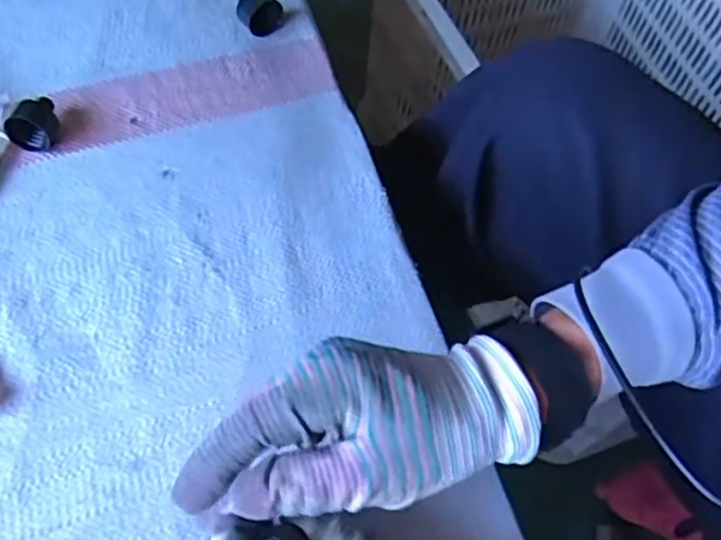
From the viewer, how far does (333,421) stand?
29.0 cm

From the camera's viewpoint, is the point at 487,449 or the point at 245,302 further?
the point at 245,302

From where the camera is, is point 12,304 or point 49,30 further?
point 49,30

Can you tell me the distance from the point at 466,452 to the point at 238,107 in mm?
332

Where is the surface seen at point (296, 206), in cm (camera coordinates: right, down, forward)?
(-4.5, -4.4, 49.0)

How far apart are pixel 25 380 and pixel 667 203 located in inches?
16.32

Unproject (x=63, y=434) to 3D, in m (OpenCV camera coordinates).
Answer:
(-0.170, 0.094, 0.397)

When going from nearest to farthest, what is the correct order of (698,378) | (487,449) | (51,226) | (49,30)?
1. (487,449)
2. (698,378)
3. (51,226)
4. (49,30)

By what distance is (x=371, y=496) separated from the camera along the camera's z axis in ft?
0.957

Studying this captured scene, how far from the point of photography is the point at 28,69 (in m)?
0.532

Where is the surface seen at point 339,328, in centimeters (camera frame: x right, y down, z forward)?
(-1.3, 3.7, 44.4)

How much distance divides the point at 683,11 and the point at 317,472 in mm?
958

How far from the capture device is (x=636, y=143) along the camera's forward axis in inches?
18.35

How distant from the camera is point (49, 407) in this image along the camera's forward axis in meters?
0.405

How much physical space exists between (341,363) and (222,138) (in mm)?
271

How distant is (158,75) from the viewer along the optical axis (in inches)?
21.38

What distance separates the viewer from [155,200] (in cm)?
48.2

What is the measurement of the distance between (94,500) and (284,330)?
0.145 meters

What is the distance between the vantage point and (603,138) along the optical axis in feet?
1.523

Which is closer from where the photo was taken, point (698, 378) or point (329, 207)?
point (698, 378)

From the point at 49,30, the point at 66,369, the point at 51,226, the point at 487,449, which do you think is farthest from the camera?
the point at 49,30

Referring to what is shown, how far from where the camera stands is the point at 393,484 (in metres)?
0.296

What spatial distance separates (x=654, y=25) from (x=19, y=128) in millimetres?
915
